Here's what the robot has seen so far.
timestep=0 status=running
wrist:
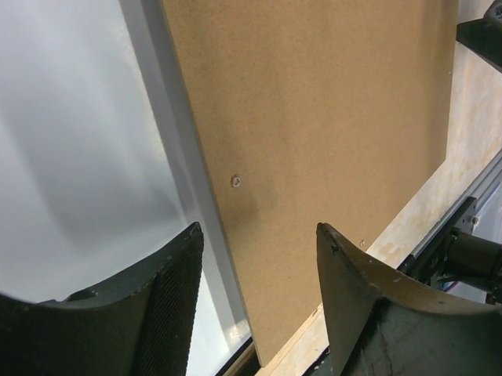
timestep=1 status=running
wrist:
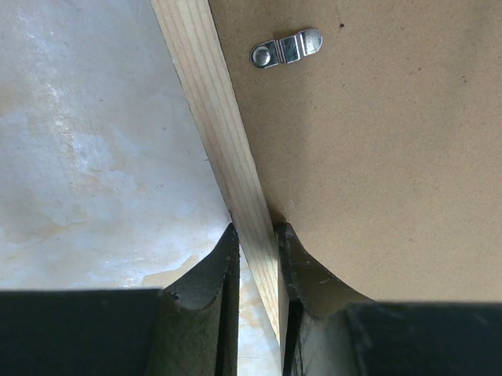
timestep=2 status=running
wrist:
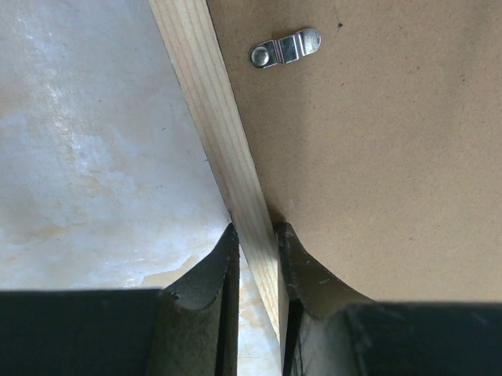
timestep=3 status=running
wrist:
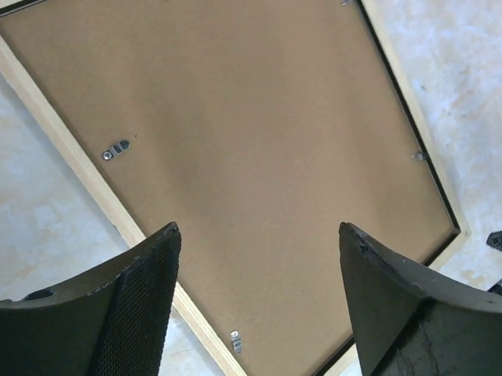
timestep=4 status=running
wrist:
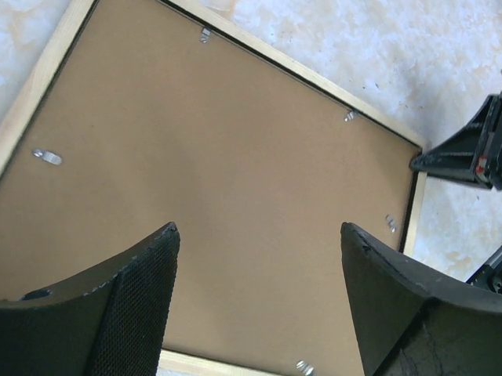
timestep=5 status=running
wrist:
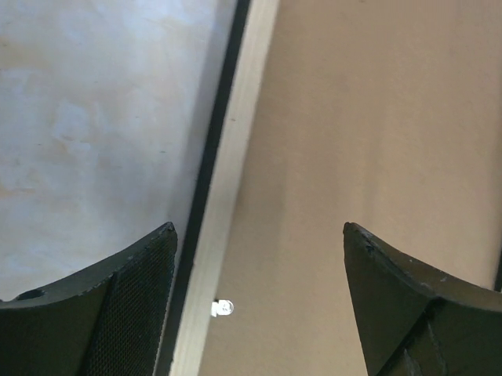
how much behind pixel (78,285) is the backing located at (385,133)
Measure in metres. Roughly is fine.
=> 0.16 m
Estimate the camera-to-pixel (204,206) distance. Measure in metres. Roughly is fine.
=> 0.18 m
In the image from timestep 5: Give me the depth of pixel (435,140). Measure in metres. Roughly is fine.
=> 0.27 m
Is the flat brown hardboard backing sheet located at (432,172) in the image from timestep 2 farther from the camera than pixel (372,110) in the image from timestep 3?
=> no
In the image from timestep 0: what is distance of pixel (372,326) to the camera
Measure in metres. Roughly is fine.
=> 0.07 m
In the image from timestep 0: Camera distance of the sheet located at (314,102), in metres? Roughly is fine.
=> 0.18 m
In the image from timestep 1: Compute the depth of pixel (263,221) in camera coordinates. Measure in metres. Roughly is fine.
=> 0.15 m
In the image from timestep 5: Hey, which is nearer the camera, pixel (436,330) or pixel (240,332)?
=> pixel (436,330)
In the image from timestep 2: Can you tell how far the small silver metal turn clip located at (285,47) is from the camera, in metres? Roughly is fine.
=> 0.11 m
